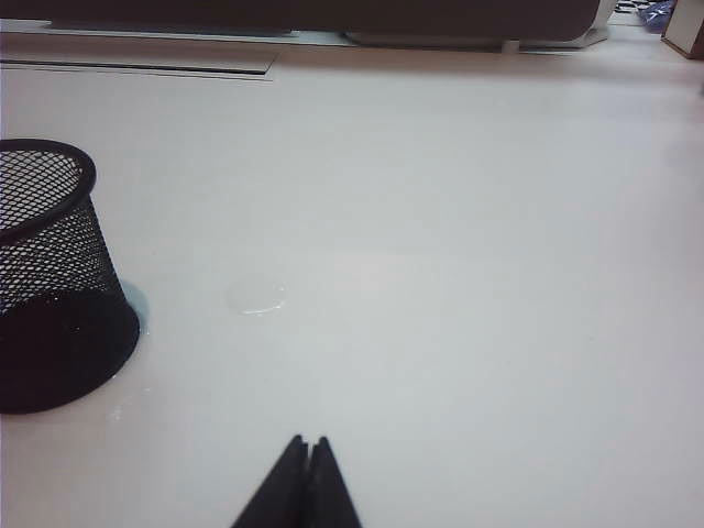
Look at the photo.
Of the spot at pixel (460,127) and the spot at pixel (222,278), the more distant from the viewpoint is the spot at pixel (460,127).
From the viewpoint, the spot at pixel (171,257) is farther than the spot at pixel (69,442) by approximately 105 millimeters.
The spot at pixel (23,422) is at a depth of 231 millimeters.
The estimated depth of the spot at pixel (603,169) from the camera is 442 millimeters.
